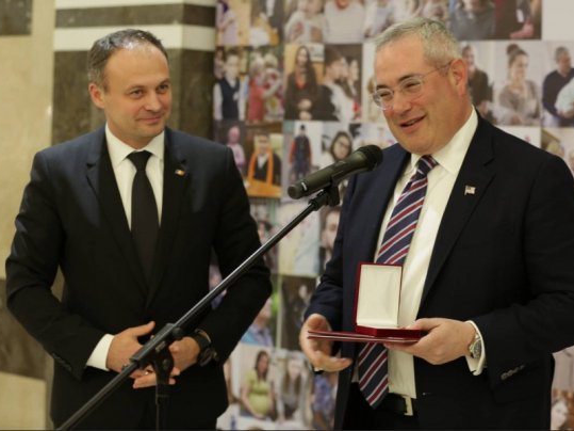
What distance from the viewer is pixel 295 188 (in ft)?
8.47

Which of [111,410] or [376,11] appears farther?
[376,11]

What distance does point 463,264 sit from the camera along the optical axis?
292cm

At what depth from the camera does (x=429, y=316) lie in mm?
2942

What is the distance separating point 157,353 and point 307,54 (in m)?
2.70

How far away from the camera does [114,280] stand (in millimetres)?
3461

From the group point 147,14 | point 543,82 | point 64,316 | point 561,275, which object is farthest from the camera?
point 147,14

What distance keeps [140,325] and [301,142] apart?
1847 millimetres

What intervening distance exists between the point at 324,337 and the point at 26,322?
1142 mm

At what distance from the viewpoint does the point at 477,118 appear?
313 cm

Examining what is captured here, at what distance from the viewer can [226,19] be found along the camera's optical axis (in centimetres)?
527

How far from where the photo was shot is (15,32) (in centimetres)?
592

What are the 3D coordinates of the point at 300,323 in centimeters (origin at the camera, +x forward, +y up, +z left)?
(510, -52, -7)

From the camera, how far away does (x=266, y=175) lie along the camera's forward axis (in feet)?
17.0

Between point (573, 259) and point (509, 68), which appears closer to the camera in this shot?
point (573, 259)

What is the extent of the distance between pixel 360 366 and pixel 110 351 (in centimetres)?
80

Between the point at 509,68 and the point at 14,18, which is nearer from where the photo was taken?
the point at 509,68

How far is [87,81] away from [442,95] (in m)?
2.83

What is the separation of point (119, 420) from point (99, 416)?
78 mm

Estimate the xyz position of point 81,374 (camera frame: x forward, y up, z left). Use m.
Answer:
(3.39, -0.51, 0.66)

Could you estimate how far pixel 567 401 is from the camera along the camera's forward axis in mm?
4384

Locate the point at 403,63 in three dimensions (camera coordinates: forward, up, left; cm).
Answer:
(299, 43, -33)

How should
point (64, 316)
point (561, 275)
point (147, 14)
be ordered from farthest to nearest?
point (147, 14) > point (64, 316) > point (561, 275)
